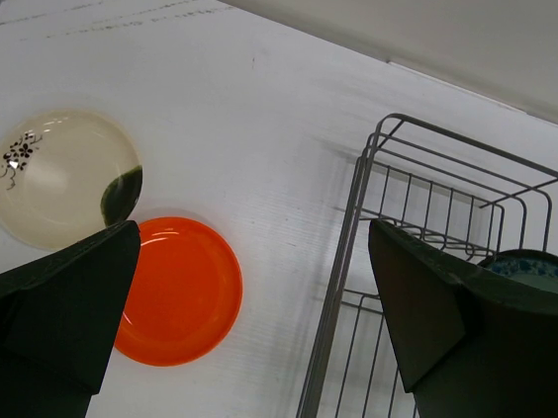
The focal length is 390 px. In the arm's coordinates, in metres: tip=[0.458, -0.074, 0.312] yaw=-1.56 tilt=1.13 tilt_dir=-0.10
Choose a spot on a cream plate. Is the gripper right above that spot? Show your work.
Cream plate: pixel (63, 178)
Spot straight below the gripper: (203, 260)
Error right in the picture: about -0.150 m
Error up in the picture: about 0.087 m
Picture right, in the arm's axes = (cos(yaw), sin(yaw)) = (cos(-1.56), sin(-1.56)) = (0.011, -1.000)
Picture up, in the arm's axes = (-sin(yaw), cos(yaw)) = (1.000, 0.011)
Move = error right * picture right + error up * picture up = -0.150 * (0.011, -1.000) + 0.087 * (1.000, 0.011) = (0.085, 0.151) m
Target = tip + move = (0.458, -0.074) + (0.085, 0.151) = (0.543, 0.077) m
Distance to move = sqrt(0.085^2 + 0.151^2) = 0.173 m
Lined up (within 0.02 m)? 0.173 >= 0.02, so no
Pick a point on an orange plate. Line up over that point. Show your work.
Orange plate: pixel (182, 304)
Spot straight below the gripper: (203, 260)
Error right in the picture: about -0.019 m
Error up in the picture: about -0.046 m
Picture right, in the arm's axes = (cos(yaw), sin(yaw)) = (cos(-1.56), sin(-1.56)) = (0.011, -1.000)
Picture up, in the arm's axes = (-sin(yaw), cos(yaw)) = (1.000, 0.011)
Move = error right * picture right + error up * picture up = -0.019 * (0.011, -1.000) + (-0.046) * (1.000, 0.011) = (-0.046, 0.018) m
Target = tip + move = (0.458, -0.074) + (-0.046, 0.018) = (0.412, -0.056) m
Distance to move = sqrt((-0.046)^2 + 0.018^2) = 0.049 m
Lined up already (within 0.02 m)? 0.049 >= 0.02, so no
